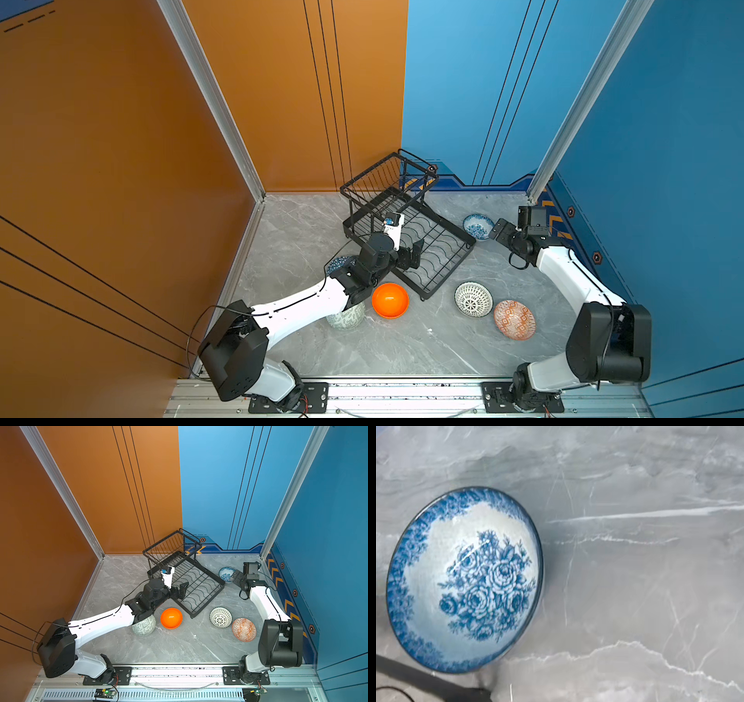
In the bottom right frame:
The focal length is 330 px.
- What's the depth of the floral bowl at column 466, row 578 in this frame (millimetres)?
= 270
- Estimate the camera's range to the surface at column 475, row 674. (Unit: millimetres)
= 260
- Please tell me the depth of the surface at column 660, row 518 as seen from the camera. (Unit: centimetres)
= 24.7
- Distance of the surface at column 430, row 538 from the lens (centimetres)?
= 25.4
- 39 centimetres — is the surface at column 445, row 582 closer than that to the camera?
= Yes.
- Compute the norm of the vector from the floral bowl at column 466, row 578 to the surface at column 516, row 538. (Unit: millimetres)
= 55
